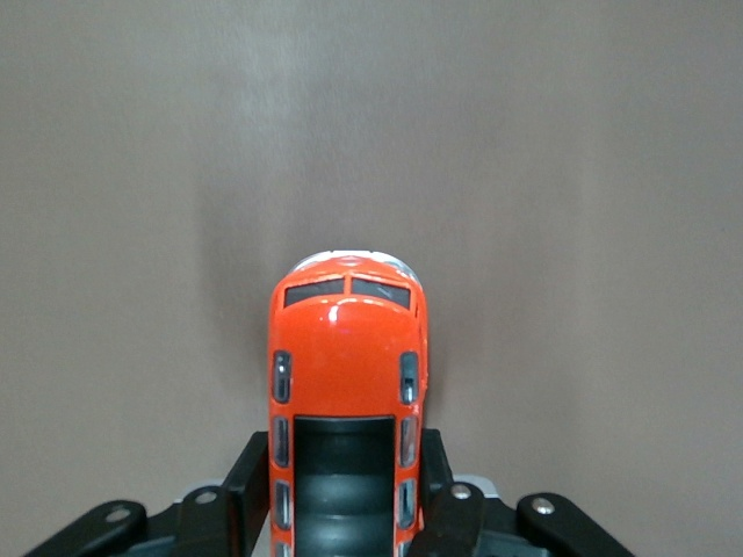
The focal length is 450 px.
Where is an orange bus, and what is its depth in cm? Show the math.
Pixel: (346, 316)
Opposite edges: (269, 403), (423, 403)
Size in the image = 423 - 269 = 154 px
Actual size ≈ 4.1 cm
Distance from the camera = focal length × actual size / size in the image = 450 × 4.1 / 154 = 12.0 cm
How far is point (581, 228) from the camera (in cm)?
17.0
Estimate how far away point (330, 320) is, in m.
0.11
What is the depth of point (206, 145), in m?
0.16
